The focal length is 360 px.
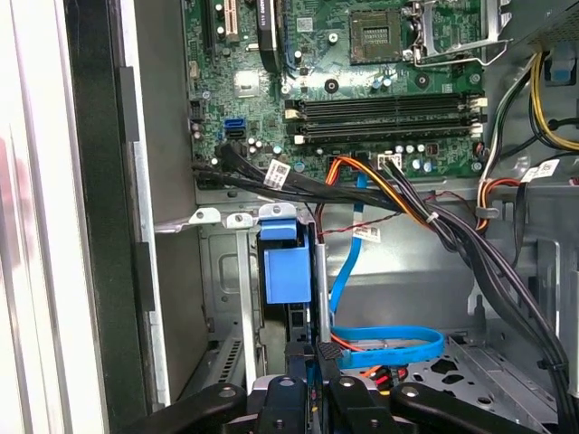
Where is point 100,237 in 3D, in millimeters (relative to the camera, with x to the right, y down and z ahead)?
(-81, 7, 155)

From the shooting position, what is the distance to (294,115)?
28.4 cm

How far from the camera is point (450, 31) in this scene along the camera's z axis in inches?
11.53

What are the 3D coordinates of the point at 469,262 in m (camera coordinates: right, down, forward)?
(0.121, 0.028, 0.236)

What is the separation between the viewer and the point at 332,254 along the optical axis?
329 millimetres

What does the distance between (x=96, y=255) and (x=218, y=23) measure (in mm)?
227

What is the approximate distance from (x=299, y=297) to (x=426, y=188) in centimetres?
19.1

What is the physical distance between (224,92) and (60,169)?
0.172 m

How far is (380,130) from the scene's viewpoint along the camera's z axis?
29.1cm

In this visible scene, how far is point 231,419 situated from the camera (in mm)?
101

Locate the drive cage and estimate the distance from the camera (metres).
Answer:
(217, 271), 0.327 metres

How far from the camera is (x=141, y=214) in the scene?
160 millimetres

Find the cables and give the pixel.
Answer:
[391,356]

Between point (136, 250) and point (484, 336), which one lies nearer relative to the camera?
point (136, 250)

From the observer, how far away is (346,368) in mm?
159

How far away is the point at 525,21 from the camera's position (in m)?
0.251

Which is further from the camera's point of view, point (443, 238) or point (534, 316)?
point (443, 238)

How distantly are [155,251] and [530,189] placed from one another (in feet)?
0.773

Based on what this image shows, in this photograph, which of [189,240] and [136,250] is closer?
[136,250]

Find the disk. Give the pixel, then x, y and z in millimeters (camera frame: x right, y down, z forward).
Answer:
(287,271), at (0, 24, 171)
